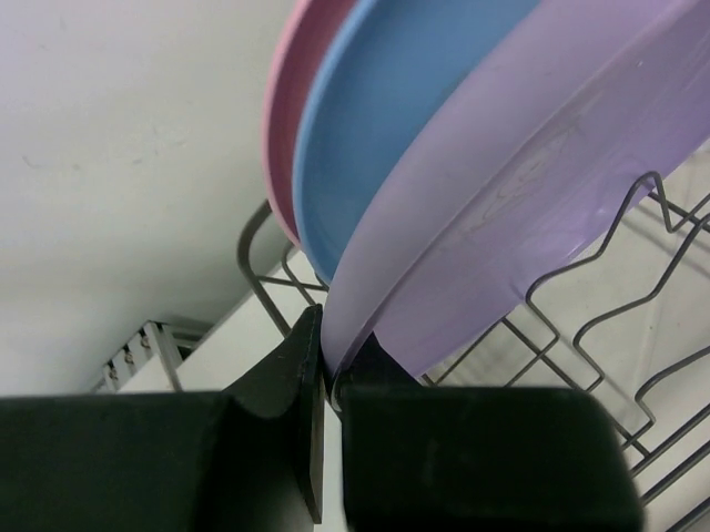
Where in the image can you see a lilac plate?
(534,188)

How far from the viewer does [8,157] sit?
31.9cm

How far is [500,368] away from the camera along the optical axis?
294 millimetres

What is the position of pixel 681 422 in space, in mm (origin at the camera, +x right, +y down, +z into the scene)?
(181, 88, 242)

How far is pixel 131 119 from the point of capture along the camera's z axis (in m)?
0.344

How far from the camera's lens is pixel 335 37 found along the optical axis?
0.527 ft

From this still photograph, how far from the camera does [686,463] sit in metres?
0.231

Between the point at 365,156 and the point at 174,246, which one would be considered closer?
the point at 365,156

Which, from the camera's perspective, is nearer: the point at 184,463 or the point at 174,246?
the point at 184,463

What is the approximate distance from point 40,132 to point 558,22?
1.221ft

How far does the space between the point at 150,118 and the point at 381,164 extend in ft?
0.849

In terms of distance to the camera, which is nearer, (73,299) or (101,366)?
(73,299)

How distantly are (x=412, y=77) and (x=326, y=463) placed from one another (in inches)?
11.96

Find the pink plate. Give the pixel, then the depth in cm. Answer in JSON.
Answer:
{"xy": [291, 122], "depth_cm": 17.7}

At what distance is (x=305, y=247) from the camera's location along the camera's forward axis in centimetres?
18.9

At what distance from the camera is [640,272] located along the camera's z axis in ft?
0.900

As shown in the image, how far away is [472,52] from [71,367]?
557mm

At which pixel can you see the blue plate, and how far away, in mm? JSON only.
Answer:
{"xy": [398, 122], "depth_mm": 173}

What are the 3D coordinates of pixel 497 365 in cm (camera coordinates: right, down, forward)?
(9.4, 6.7, 29.5)

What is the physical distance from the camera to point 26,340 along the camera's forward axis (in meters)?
0.452
